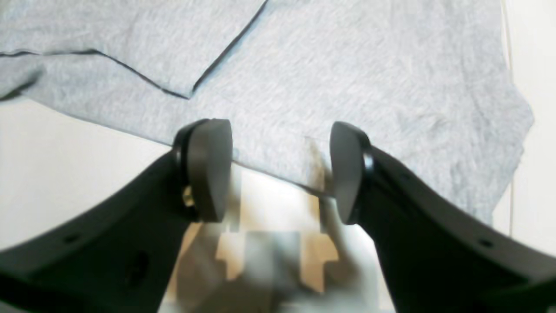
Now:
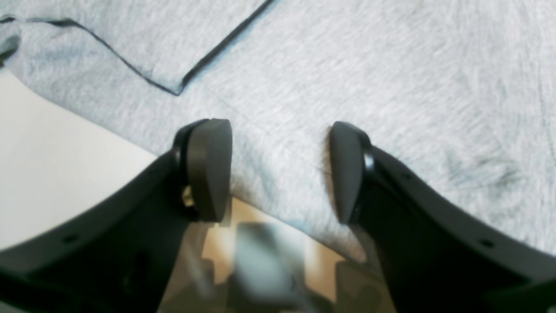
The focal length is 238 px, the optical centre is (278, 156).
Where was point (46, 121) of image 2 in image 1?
[47, 202]
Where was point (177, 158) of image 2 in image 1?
on the gripper
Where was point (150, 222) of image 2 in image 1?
on the gripper
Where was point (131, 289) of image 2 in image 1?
on the gripper
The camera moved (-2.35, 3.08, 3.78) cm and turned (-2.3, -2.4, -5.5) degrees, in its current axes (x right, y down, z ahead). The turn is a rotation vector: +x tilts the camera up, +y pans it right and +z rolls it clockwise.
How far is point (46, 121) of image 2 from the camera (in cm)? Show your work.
Match in image 1: (47, 202)
Lens distortion: small
With the camera's turn undone = (47, 202) rotated by (2.3, 2.4, 5.5) degrees = (64, 170)
Disparity in y = 170 - 121 = 49 px
Pixels from centre = 170 - 156 = 14 px
Depth = (focal length * move down - pixels from centre * move ahead) / disparity = (238 * 3.08 - 14 * 3.78) / 49 = (733.04 - 52.92) / 49 = 680.12 / 49 = 13.9 cm
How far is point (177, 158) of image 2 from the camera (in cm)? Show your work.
Match in image 1: it moves with the camera, so can't triangulate
Depth: about 8.3 cm
